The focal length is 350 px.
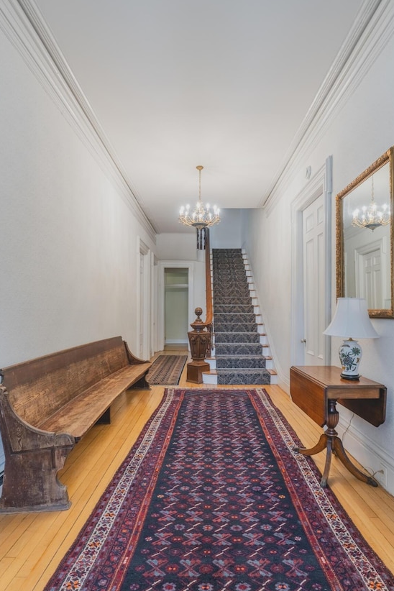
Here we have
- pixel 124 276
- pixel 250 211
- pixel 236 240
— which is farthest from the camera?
pixel 236 240

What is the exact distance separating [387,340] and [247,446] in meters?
1.41

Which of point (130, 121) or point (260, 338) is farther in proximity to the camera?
point (260, 338)

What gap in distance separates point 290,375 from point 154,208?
4.51 metres

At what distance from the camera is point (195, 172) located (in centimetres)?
473

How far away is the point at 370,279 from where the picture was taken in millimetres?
2322

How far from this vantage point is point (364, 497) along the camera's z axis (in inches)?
79.3

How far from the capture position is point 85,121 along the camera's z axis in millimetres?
3317

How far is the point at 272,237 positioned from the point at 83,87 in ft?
12.1

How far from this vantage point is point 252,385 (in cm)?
513

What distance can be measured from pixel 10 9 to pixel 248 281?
645 centimetres

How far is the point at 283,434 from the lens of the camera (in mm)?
3039

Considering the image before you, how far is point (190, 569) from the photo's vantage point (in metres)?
1.44

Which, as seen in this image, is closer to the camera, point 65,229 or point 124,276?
point 65,229

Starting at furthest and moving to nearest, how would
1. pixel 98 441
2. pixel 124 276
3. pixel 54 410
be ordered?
1. pixel 124 276
2. pixel 98 441
3. pixel 54 410

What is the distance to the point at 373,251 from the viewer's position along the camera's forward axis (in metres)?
2.29

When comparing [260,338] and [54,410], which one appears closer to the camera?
[54,410]

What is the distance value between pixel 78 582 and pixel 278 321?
426 cm

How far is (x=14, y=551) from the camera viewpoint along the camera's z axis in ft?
5.19

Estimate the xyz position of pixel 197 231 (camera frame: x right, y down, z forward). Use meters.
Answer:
(0.02, -1.54, 8.45)

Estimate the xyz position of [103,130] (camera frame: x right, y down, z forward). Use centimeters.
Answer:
(-94, -167, 359)

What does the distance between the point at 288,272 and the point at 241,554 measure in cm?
355

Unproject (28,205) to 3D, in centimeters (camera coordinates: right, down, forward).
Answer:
(-113, -60, 237)
